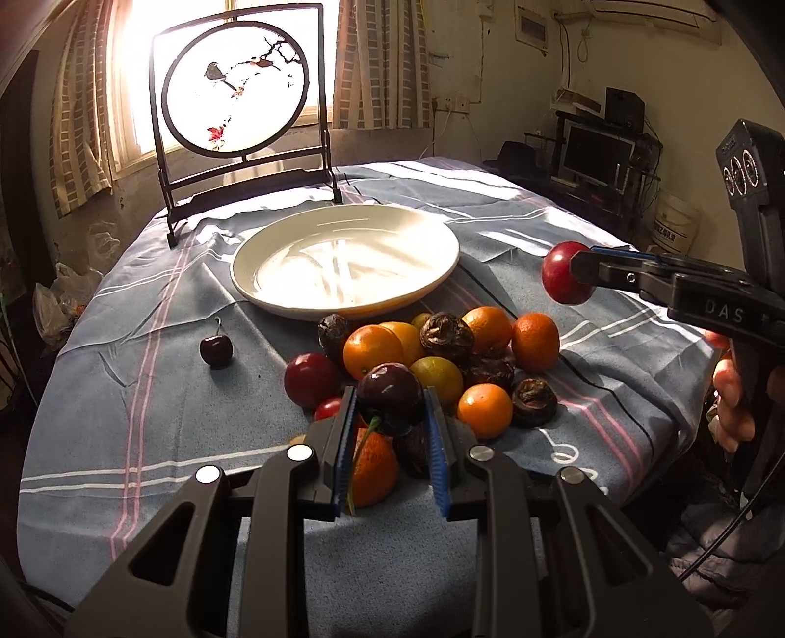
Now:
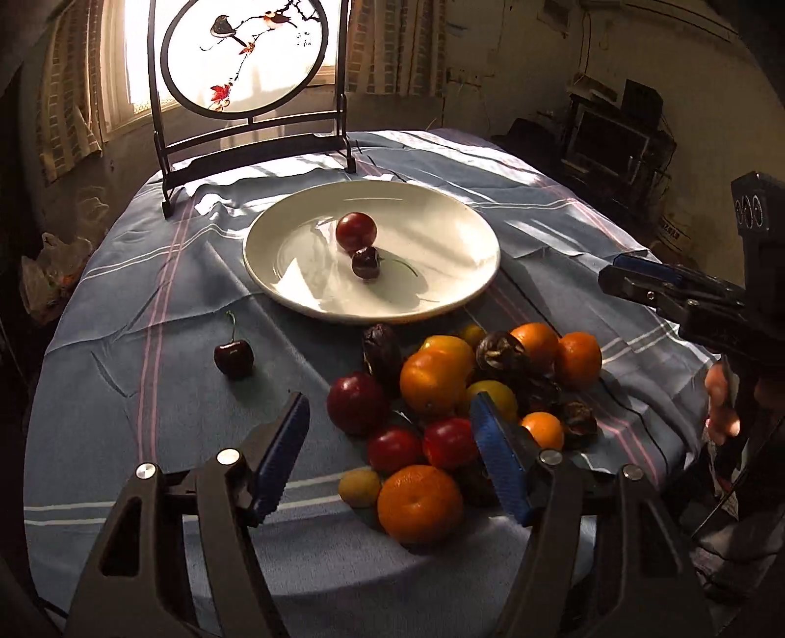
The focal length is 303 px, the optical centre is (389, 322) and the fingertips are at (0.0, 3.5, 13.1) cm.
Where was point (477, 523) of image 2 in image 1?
[413, 493]
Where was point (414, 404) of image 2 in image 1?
[354, 372]
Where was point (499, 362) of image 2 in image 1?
[440, 338]
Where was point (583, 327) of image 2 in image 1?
[547, 313]
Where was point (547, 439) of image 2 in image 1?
[489, 412]
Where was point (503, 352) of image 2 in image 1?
[443, 328]
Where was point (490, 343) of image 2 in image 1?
[432, 322]
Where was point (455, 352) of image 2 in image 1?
[400, 332]
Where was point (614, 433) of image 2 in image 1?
[579, 409]
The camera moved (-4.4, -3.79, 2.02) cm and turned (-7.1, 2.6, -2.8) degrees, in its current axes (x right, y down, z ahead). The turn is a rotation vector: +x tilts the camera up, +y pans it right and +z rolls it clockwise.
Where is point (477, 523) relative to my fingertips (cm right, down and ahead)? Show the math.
Match in image 1: (413, 493)
Lens distortion: too large to triangulate
Estimated depth ≈ 13.1 cm
Right of the camera ≈ 4.7 cm
Down from the camera ≈ 10.8 cm
From the fingertips = (right, down, depth) - fingertips = (4.7, 10.8, 13.1) - (0.0, 3.5, 13.1) = (4.7, 7.3, 0.0) cm
Between the fingers? no
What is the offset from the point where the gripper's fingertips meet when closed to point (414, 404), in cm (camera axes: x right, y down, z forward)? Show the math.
Match in image 1: (354, 372)
Lens distortion: small
Corrected for the turn = (354, 372) rotated by (7.1, -2.6, 2.8) degrees = (339, 332)
Disparity in x = 339 - 414 = -75 px
Pixels from centre = 339 - 389 = -50 px
Depth = (focal length · move right - pixels from centre · move ahead) / disparity = (303 · (-4.4) - (-50) · 2.02) / (-75) = (-1333.2 - (-101)) / (-75) = -1232.2 / (-75) = 16.4 cm
Right of the camera ≈ 1.4 cm
Down from the camera ≈ 4.6 cm
From the fingertips = (right, down, depth) - fingertips = (1.4, 4.6, 16.4) - (0.0, 3.5, 13.1) = (1.4, 1.1, 3.3) cm
Between the fingers? no
